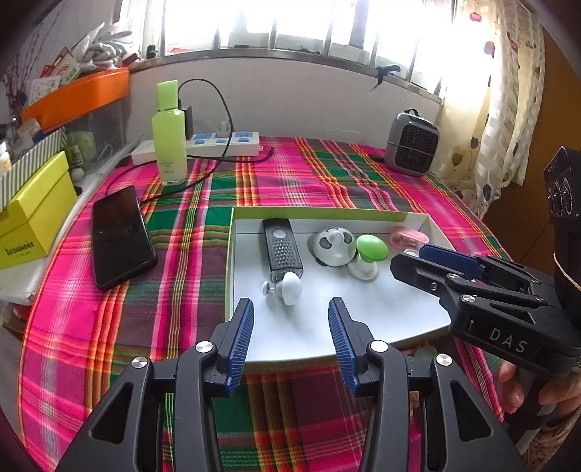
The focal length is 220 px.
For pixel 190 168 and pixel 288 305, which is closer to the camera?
pixel 288 305

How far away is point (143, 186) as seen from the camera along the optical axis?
283mm

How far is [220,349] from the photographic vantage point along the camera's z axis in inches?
3.02

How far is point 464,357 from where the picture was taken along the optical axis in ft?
0.496

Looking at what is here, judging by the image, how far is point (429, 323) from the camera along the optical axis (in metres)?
0.178

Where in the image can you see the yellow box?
(35,217)

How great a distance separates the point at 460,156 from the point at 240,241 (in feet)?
2.500

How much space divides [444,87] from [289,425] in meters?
0.905

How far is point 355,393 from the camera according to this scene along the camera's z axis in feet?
0.212

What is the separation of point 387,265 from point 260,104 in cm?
49.5

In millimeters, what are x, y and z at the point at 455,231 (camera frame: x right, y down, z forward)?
(277, -27, 300)

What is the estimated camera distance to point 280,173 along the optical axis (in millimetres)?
342

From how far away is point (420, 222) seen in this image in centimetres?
25.6

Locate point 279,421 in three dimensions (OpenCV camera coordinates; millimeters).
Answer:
(-7, 116, 116)

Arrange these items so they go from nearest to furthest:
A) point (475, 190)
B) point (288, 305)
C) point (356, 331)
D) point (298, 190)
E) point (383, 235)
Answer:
point (356, 331), point (288, 305), point (383, 235), point (298, 190), point (475, 190)

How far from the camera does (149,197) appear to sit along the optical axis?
265mm

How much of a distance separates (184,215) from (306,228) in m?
0.146

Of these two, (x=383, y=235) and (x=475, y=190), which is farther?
(x=475, y=190)
